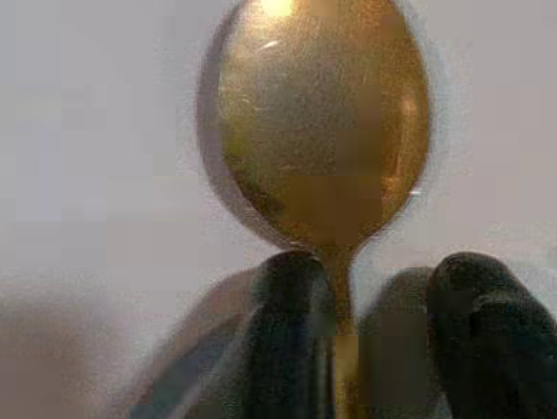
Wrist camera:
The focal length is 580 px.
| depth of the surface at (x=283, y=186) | 4 in |
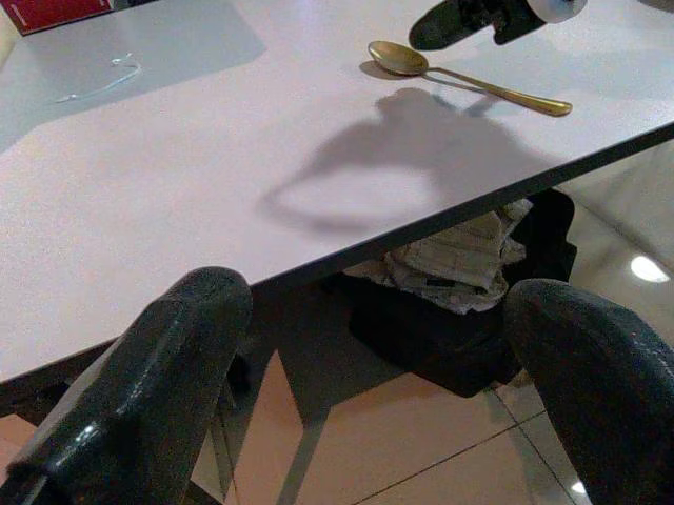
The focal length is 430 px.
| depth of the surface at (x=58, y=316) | 9 in |
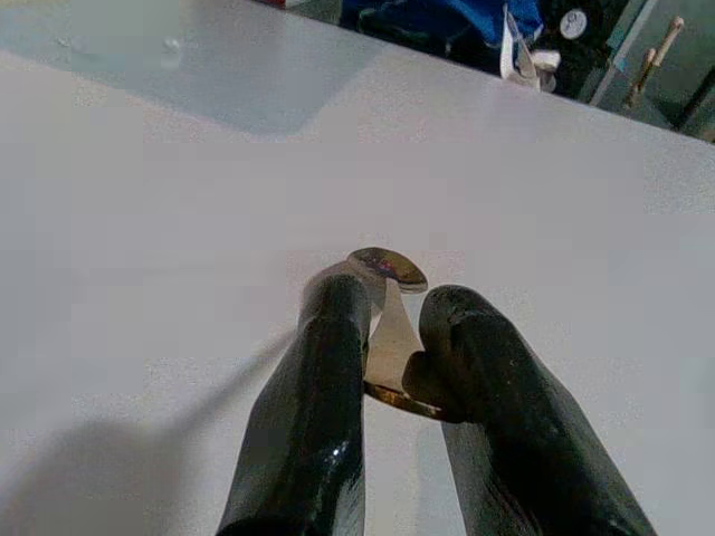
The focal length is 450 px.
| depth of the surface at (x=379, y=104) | 17 in |
